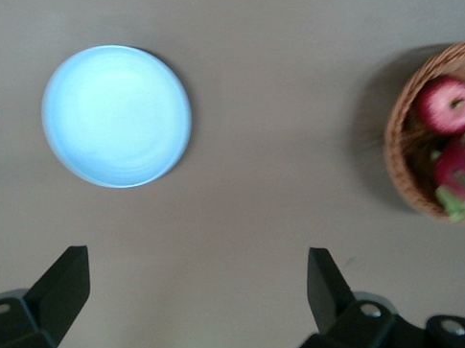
Figure out whether the apple lies left or right of the hand.
right
Vertical misalignment, gripper frame, to the apple: how much and which way?
6.8 cm up
Measure how far the blue plate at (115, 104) is from the gripper's fingertips.
39.7 cm
How far forward, along the gripper's axis, is the apple from the tips of the jaws?
27.9 cm
